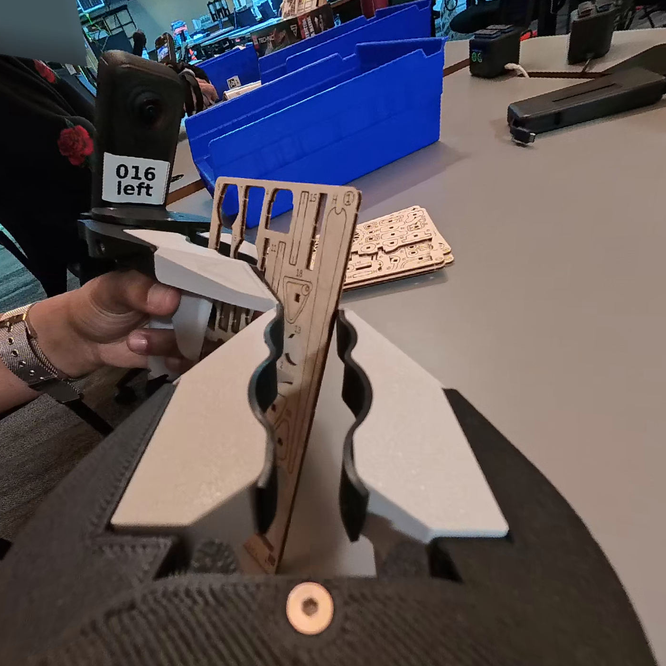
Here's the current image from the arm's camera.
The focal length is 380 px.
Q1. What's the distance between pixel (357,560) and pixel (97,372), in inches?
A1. ~69.2in.

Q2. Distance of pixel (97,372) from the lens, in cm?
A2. ~158.5cm.

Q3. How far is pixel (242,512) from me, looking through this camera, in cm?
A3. ~6.7cm.

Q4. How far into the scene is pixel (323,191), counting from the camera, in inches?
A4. ~5.3in.

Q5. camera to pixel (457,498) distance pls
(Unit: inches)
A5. ~2.7in.

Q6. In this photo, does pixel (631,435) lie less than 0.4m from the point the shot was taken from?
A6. Yep.

